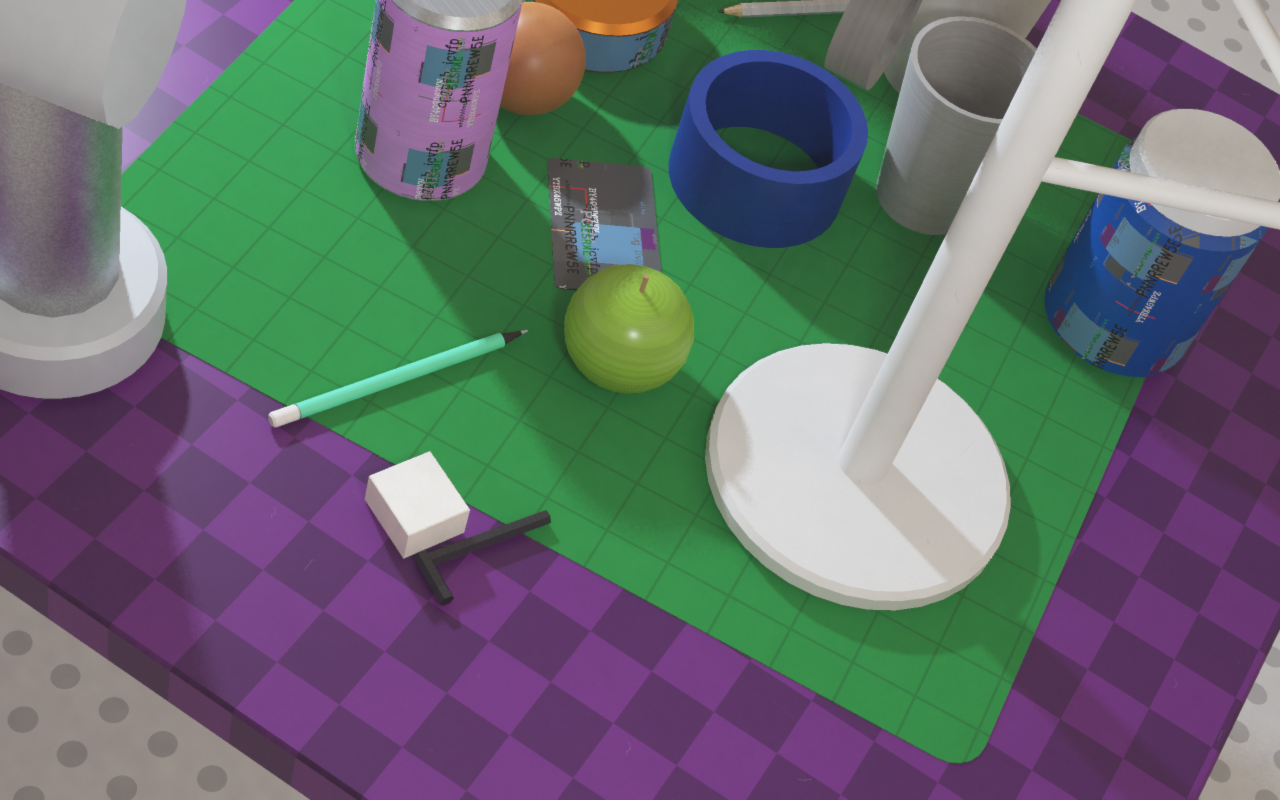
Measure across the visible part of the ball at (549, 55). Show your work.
Physical size ≈ 5.2 cm
Endpoints: (536, 114), (559, 11)
Size in the image = √((559 − 536)² + (114 − 11)²) = 106 px
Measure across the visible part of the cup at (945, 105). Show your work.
Physical size ≈ 11.1 cm
Endpoints: (891, 217), (987, 20)
Size in the image = √((987 − 891)² + (217 − 20)²) = 219 px
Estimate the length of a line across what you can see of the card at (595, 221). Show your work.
Physical size ≈ 5.4 cm
Endpoints: (551, 224), (655, 218)
Size in the image = √((655 − 551)² + (224 − 218)²) = 104 px
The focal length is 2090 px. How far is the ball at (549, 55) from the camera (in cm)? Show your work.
Depth = focal length × physical size / size in the image = 2090 × 5.2 / 106 = 102.5 cm
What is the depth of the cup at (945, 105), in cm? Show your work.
Depth = focal length × physical size / size in the image = 2090 × 11.1 / 219 = 105.9 cm
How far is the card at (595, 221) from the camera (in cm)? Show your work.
Depth = focal length × physical size / size in the image = 2090 × 5.4 / 104 = 108.5 cm
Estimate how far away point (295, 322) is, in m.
0.964
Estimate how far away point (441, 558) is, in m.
0.897
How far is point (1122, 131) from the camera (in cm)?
116.7
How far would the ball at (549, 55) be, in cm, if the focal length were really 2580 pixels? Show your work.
Depth = focal length × physical size / size in the image = 2580 × 5.2 / 106 = 126.6 cm
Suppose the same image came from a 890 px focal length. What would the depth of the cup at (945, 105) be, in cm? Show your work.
Depth = focal length × physical size / size in the image = 890 × 11.1 / 219 = 45.1 cm
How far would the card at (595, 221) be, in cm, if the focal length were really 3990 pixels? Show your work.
Depth = focal length × physical size / size in the image = 3990 × 5.4 / 104 = 207.2 cm
